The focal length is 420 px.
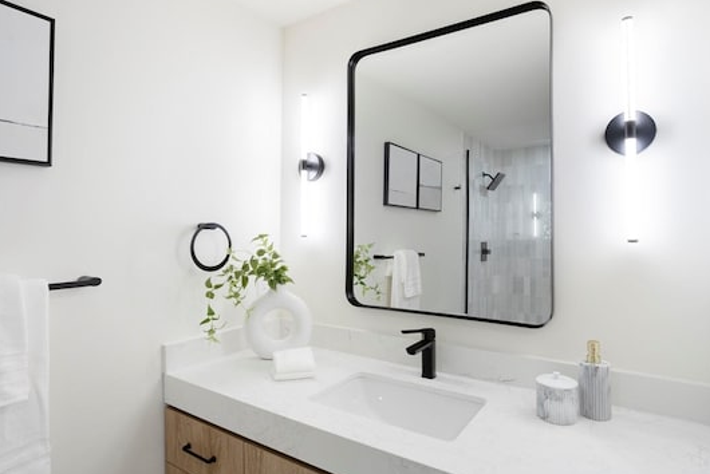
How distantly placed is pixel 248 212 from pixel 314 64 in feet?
2.37

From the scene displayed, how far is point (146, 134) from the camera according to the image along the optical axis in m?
1.47

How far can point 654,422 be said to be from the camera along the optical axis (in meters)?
1.13

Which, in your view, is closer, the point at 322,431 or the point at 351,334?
the point at 322,431

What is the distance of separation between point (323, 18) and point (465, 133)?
894mm

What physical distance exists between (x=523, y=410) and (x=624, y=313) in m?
0.40

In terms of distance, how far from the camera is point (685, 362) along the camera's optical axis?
114cm

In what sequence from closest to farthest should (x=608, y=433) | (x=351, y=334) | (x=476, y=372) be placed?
(x=608, y=433) < (x=476, y=372) < (x=351, y=334)

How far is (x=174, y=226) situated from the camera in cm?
156

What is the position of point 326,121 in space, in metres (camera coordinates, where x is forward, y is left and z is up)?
(1.86, 0.13, 0.51)

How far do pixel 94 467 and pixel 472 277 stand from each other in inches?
53.0

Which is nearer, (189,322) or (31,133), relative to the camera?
(31,133)

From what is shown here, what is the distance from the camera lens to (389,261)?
168 cm

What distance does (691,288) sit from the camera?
1.13 metres

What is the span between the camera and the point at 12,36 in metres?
1.14

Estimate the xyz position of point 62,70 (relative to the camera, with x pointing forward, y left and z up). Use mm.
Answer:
(1262, 866, 494)

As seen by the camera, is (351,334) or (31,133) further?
(351,334)

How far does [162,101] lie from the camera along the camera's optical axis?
1.52m

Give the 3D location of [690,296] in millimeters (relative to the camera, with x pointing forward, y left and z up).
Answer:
(1131, -900, -160)

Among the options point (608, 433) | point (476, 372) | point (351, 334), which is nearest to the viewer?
point (608, 433)

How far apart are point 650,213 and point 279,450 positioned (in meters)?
1.23

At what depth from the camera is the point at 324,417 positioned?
1162mm

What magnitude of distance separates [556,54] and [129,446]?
6.19 feet
